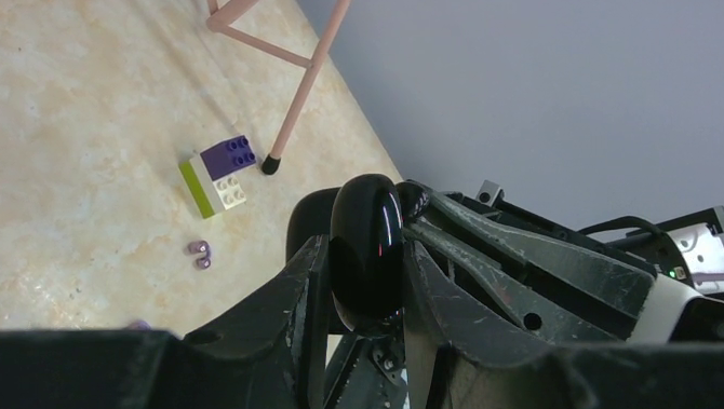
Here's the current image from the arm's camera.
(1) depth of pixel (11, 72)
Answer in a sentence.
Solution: The distance from the camera to pixel (11, 72) is 39.0 cm.
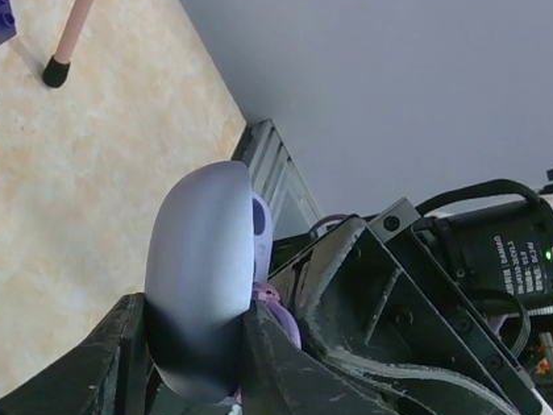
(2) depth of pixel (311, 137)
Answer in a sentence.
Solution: The distance from the camera to pixel (311, 137) is 90.7 cm.
